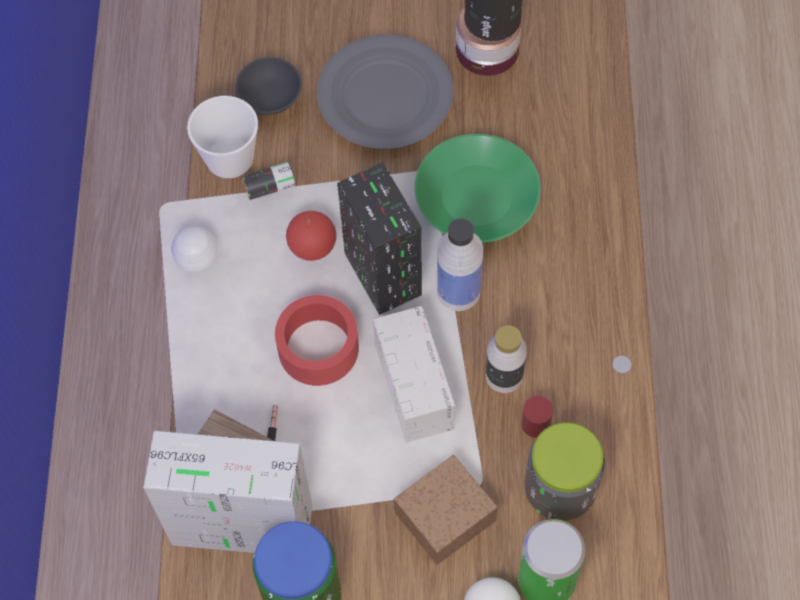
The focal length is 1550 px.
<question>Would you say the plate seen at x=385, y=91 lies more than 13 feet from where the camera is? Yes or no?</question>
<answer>No</answer>
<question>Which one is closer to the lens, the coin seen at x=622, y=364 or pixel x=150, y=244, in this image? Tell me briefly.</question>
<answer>Pretty sure it's the coin seen at x=622, y=364.</answer>
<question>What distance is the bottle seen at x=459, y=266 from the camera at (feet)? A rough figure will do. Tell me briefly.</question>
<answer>Close to 6 feet.</answer>
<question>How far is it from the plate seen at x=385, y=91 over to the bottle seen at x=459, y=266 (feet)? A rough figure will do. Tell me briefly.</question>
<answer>Estimated: 1 foot.</answer>
